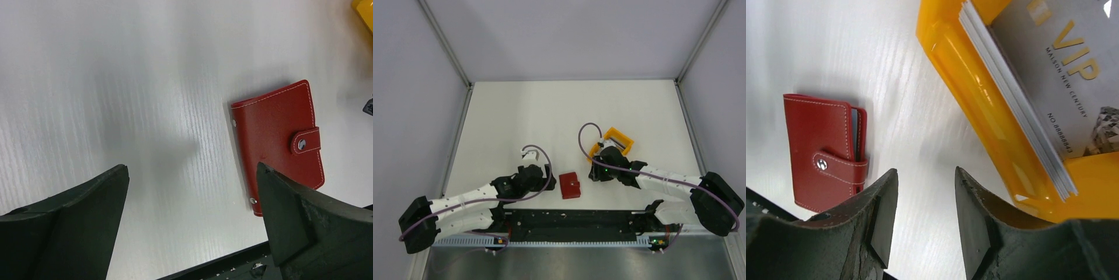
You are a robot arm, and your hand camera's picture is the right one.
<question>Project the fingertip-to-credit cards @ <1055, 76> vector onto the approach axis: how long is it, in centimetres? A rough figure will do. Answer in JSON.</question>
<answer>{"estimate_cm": 3}</answer>
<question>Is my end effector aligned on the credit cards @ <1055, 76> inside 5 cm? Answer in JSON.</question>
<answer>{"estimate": false}</answer>
